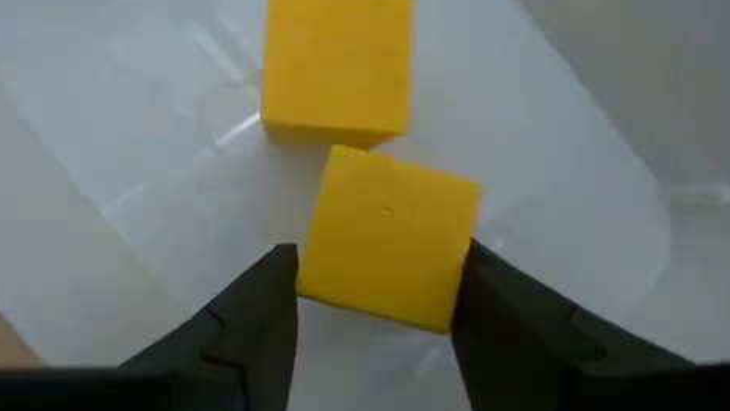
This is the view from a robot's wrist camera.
### Estimate depth: the yellow cube located at x=388, y=234.
95 mm.

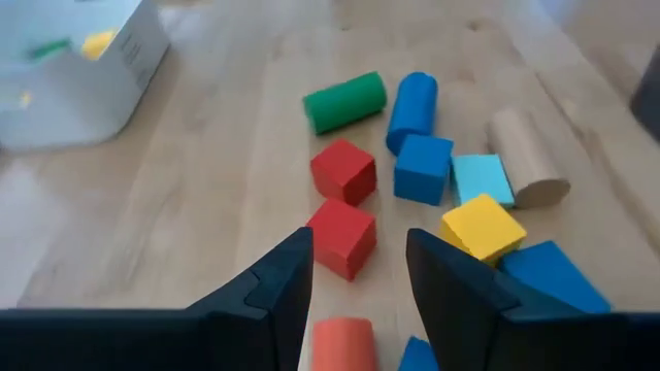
### Estimate depth: the red-orange cylinder located at x=342, y=345.
145 mm.

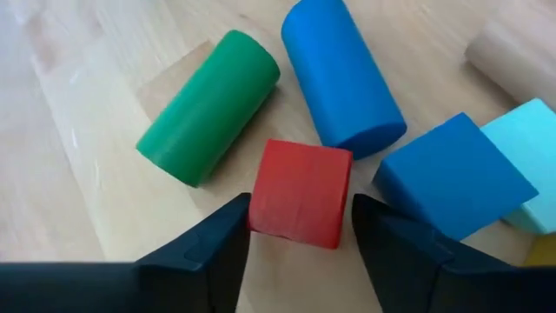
### Estimate depth: the blue cylinder located at x=341, y=74.
96 mm.

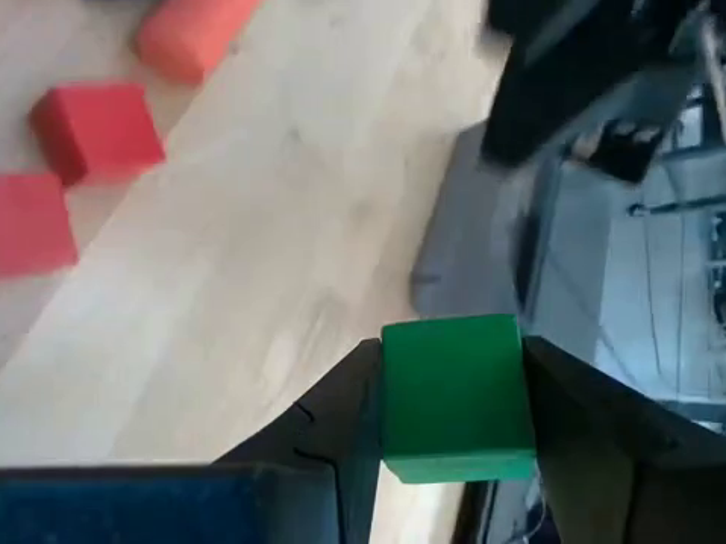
### Estimate depth: the spot at x=0, y=514.
39 mm.

